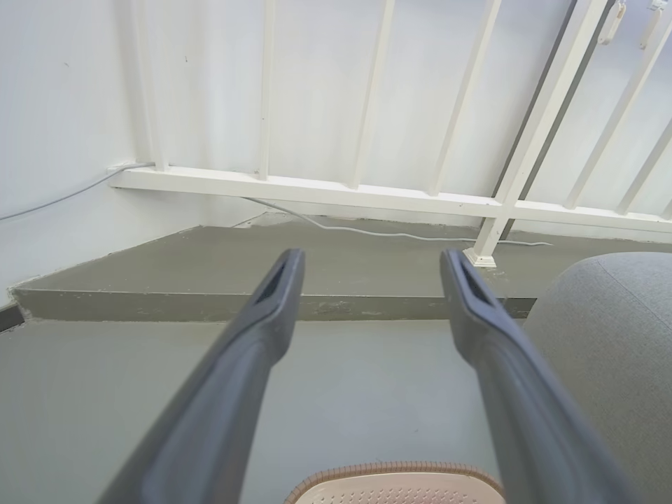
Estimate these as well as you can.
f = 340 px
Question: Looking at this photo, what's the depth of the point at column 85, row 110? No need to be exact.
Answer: 22 inches.

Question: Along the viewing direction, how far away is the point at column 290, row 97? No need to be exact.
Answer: 33 inches.

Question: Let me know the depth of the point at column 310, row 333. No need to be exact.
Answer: 29 inches.

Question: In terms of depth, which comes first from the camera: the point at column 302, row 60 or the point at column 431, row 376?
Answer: The point at column 431, row 376.

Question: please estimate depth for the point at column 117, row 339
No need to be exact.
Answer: 26 inches.

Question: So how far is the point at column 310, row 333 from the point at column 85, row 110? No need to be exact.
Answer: 22 inches.

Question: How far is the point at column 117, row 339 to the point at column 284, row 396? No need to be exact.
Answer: 13 inches.

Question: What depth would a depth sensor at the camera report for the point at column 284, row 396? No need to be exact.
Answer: 24 inches.

